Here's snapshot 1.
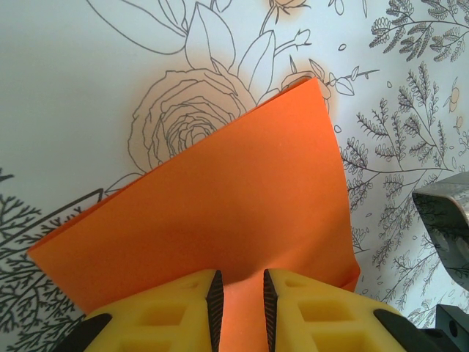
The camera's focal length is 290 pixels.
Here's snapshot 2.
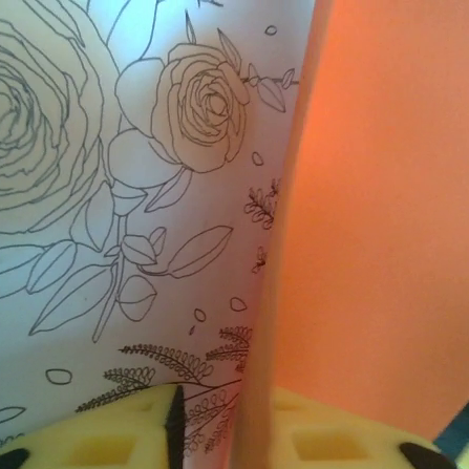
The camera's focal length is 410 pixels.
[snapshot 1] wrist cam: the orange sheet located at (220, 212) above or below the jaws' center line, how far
Up: 2 centimeters.
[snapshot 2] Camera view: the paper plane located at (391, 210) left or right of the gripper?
Right.
